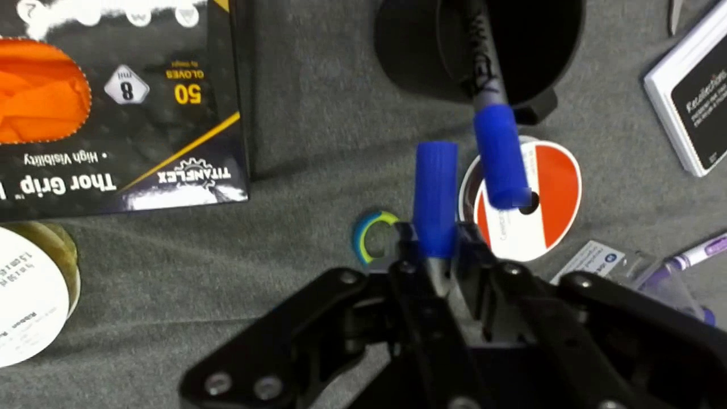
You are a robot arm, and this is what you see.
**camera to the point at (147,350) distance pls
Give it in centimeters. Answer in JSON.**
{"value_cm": 30.7}

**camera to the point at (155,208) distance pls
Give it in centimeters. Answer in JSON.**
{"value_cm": 22.4}

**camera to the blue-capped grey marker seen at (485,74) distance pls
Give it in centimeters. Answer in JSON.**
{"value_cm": 20.1}

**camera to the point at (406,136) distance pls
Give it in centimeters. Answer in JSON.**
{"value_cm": 31.1}

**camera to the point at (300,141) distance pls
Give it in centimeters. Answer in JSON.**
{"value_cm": 29.0}

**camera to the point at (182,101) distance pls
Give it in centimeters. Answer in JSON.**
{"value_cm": 20.9}

